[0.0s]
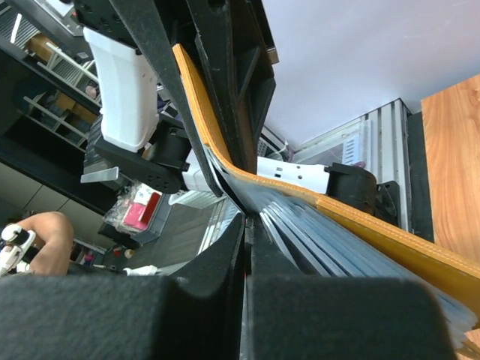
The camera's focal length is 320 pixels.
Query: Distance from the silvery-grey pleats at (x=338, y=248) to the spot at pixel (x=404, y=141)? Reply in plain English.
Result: The distance from the spot at pixel (x=404, y=141) to the silvery-grey pleats at (x=338, y=248) is 550 millimetres.
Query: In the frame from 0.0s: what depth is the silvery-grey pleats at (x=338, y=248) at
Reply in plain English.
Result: The scene depth at the silvery-grey pleats at (x=338, y=248) is 98 millimetres.
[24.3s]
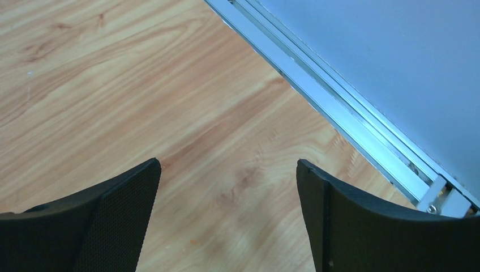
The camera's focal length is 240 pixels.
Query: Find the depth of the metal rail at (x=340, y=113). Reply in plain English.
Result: Measured from the camera, the metal rail at (x=340, y=113) is 275 millimetres away.
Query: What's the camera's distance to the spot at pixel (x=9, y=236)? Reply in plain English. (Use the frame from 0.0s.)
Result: In camera coordinates, the spot at pixel (x=9, y=236) has a depth of 880 millimetres.
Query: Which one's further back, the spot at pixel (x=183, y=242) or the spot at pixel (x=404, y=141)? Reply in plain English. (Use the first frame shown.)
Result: For the spot at pixel (x=183, y=242) versus the spot at pixel (x=404, y=141), the deeper object is the spot at pixel (x=183, y=242).
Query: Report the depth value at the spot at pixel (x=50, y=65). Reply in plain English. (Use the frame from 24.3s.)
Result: Measured from the camera, the spot at pixel (x=50, y=65) is 229 millimetres away.
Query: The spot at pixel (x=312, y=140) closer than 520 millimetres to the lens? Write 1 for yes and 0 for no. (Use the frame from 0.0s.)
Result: 0
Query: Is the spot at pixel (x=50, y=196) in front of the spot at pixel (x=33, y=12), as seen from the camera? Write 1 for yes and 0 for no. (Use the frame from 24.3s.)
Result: 1
